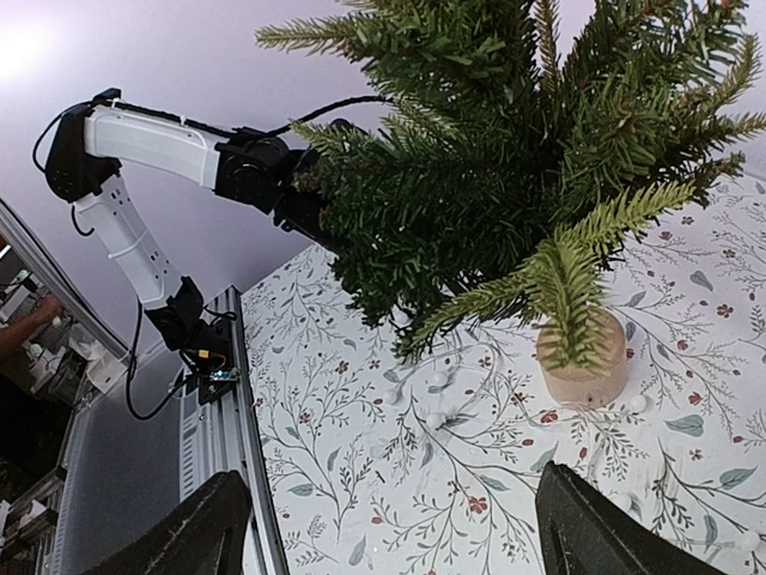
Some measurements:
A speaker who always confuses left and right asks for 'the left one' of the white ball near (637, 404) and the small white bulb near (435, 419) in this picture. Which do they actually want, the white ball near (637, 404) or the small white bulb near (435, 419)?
the white ball
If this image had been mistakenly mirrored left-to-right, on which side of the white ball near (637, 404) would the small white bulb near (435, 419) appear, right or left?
right
